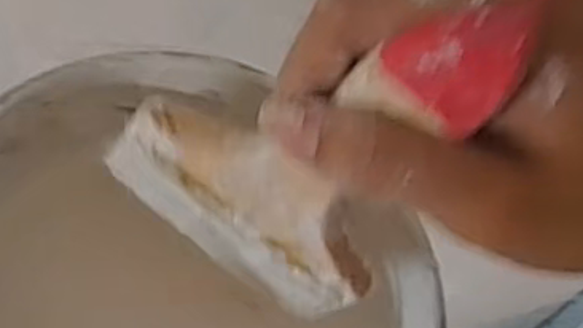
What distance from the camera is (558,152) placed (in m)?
0.20

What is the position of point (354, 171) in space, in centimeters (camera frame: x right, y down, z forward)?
(1.4, 0.2, 20.9)

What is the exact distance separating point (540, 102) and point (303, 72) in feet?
0.18

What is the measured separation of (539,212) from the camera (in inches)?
8.08

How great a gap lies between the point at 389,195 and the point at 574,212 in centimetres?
4.1

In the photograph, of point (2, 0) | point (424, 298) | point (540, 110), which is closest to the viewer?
point (540, 110)

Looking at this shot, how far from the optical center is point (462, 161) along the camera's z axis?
205 mm

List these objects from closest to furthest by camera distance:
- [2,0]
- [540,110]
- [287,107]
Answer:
[540,110]
[287,107]
[2,0]

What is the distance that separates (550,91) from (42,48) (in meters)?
0.27

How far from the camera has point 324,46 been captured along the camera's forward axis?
0.708 ft

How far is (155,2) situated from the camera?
1.294ft

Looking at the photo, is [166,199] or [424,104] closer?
[424,104]

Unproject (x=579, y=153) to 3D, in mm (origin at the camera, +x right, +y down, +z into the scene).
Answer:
(63, -2, 204)

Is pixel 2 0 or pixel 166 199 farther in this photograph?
pixel 2 0

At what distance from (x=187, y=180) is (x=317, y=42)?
9.4 cm

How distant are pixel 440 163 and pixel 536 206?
0.074 ft

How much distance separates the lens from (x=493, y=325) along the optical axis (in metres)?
1.80

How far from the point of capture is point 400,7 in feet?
0.67

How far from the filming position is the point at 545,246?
209 mm

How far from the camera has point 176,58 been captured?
1.061 ft

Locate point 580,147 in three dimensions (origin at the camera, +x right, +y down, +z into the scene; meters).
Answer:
(0.063, -0.004, 0.205)

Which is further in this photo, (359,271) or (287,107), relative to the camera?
(359,271)
